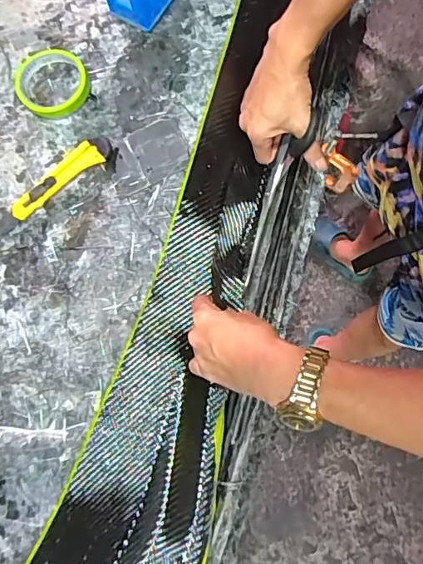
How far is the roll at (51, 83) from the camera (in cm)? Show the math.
Endpoints: (12, 84), (90, 84)
Physical size ≈ 10.5 cm
Size in pixels = 90 − 12 = 78 px
Focal length ≈ 470 px
Depth = focal length × physical size / size in pixels = 470 × 10.5 / 78 = 63.3 cm
